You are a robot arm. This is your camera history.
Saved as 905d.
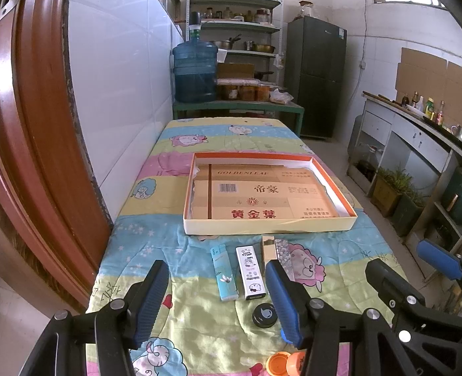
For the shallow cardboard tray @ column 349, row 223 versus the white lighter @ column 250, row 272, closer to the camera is the white lighter.
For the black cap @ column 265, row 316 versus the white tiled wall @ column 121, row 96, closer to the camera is the black cap.
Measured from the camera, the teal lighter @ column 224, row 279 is 9.2 inches away.
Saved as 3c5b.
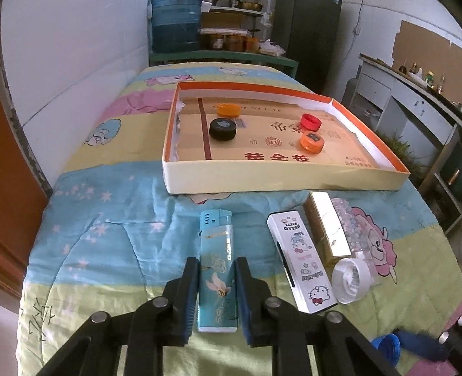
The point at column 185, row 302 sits 2.9 inches from the camera.
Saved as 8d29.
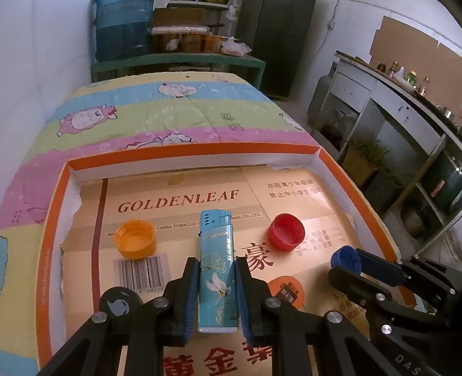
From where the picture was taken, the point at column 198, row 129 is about 11.0 inches away.
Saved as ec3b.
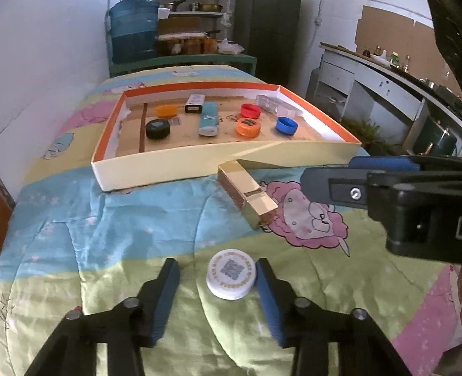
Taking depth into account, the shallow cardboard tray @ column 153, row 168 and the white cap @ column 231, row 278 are 4.1 inches apart.
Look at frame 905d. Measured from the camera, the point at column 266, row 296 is 8.9 inches away.
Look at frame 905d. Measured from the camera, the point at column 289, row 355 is 6.0 inches away.
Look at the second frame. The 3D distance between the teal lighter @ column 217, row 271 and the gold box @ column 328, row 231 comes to 3.3 inches.
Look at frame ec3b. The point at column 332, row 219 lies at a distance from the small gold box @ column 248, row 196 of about 3.2 inches.
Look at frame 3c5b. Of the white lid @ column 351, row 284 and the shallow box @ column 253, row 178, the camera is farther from the shallow box.
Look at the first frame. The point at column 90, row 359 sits 4.8 inches from the camera.
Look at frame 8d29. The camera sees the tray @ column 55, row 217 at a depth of 4.5 inches.
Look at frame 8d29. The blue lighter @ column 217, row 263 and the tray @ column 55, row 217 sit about 5.3 inches from each other.
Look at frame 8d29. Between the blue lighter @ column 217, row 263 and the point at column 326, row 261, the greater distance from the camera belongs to the point at column 326, row 261.
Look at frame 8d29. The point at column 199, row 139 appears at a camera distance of 10.2 inches.
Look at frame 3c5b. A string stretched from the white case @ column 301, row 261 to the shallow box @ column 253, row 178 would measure 2.9 inches.
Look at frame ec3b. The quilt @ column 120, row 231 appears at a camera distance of 5.1 inches.
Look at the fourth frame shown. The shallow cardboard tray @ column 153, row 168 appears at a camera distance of 6.2 inches.
